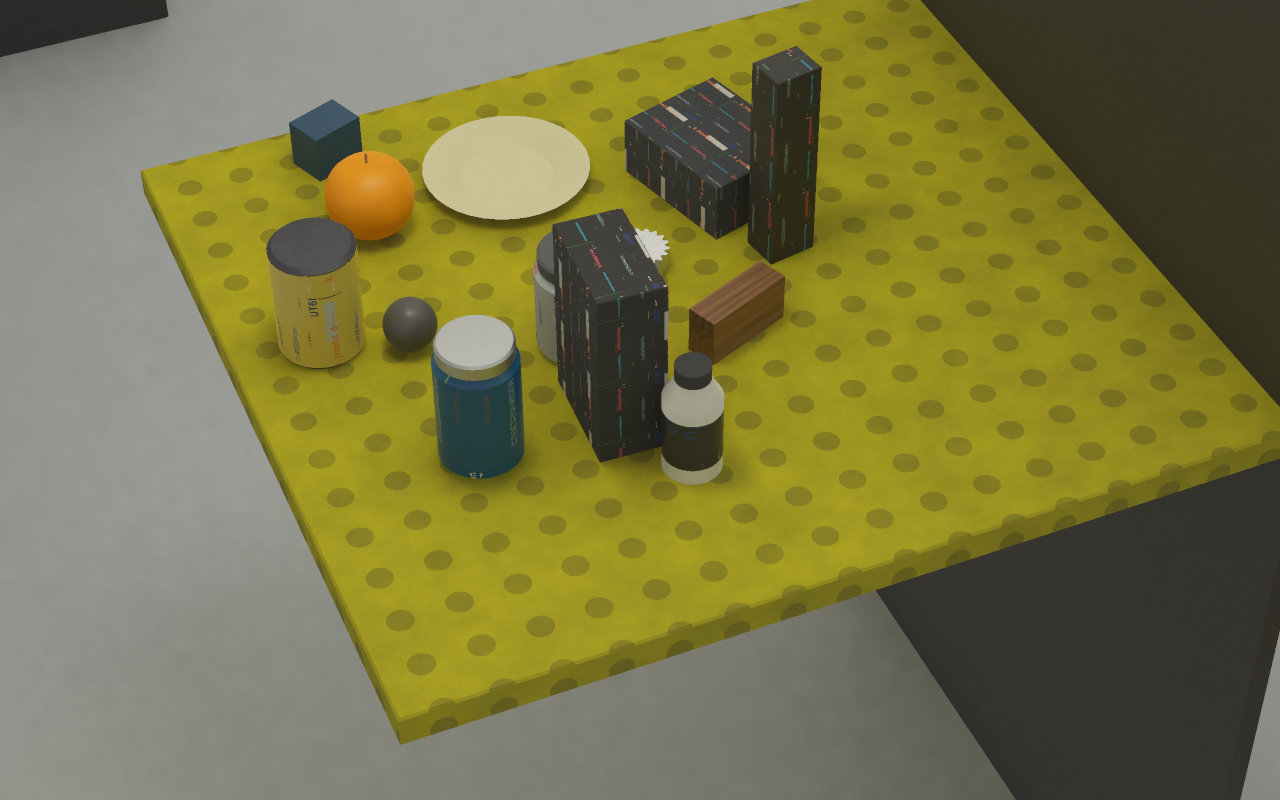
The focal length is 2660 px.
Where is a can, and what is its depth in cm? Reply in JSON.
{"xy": [316, 292], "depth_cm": 217.4}
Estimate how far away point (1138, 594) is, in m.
2.537
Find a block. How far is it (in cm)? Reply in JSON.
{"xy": [736, 312], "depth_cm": 222.2}
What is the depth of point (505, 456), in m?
2.124
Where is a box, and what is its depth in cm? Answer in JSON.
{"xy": [783, 153], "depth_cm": 225.3}
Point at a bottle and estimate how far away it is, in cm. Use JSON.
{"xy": [692, 421], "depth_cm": 208.5}
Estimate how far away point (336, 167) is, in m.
2.333
